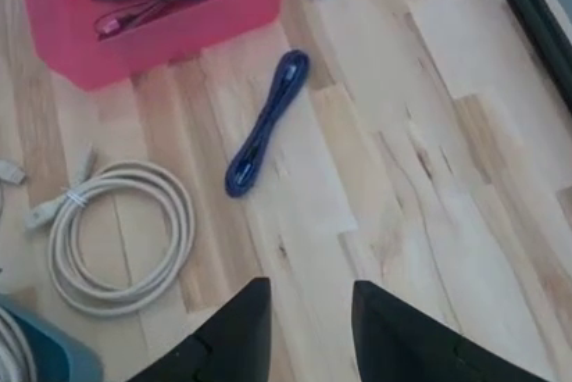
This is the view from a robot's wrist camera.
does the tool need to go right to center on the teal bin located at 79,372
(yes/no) No.
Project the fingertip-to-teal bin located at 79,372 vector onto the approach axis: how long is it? The forward distance from the fingertips along the gripper's axis to the teal bin located at 79,372 is 19.6 cm.
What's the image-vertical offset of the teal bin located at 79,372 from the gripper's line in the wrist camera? In the gripper frame, the teal bin located at 79,372's up/down displacement from the approach line is 18.4 cm down.
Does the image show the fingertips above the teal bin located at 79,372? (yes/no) Yes.
